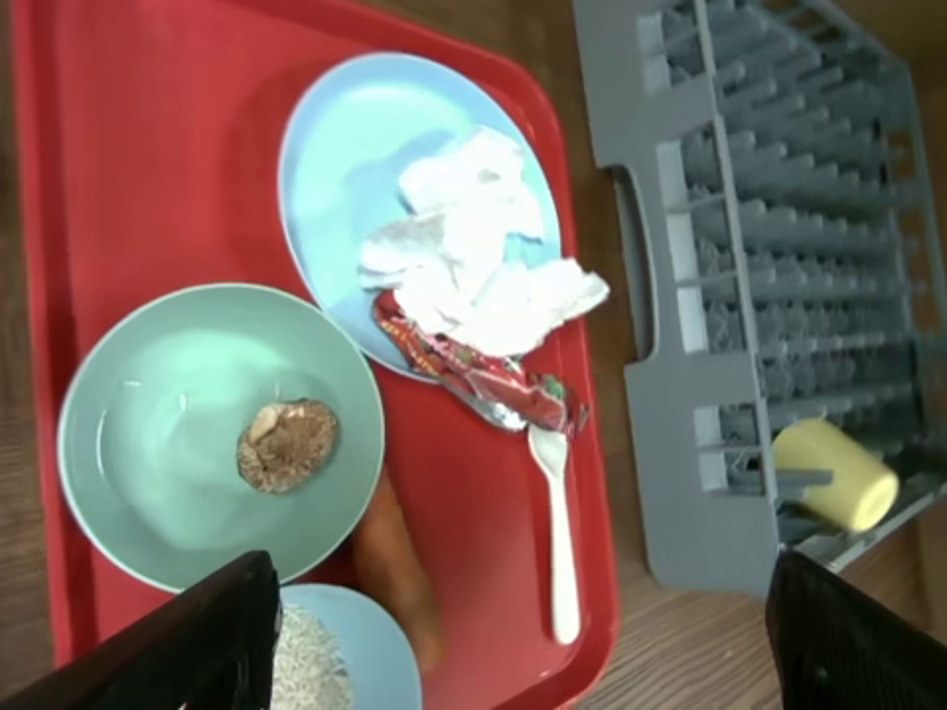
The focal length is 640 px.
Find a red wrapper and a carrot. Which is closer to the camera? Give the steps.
Red wrapper: at (482, 377), depth ~ 35.3 cm
Carrot: at (395, 584), depth ~ 29.6 cm
Depths: 29.6 < 35.3
Answer: carrot
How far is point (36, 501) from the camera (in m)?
0.240
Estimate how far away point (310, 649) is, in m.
0.285
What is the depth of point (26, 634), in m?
0.233
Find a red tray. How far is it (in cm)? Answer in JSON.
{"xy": [162, 81], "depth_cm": 28.5}
